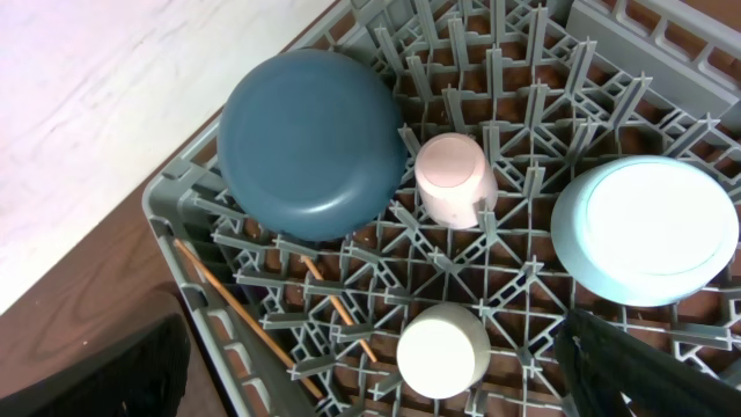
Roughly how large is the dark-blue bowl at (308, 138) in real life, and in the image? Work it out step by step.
Physical span ~ 18.6 cm
Opposite edges: (312, 49), (312, 241)
Span in the image = 241 - 49 = 192 px
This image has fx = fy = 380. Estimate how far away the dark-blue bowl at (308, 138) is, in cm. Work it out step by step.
Depth = focal length * physical span / span in the image = 380 * 18.6 / 192 = 36.8 cm
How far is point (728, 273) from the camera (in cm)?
30.3
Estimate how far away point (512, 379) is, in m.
0.342
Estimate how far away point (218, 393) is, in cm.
43.7
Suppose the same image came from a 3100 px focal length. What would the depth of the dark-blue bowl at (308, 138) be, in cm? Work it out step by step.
Depth = focal length * physical span / span in the image = 3100 * 18.6 / 192 = 300.3 cm
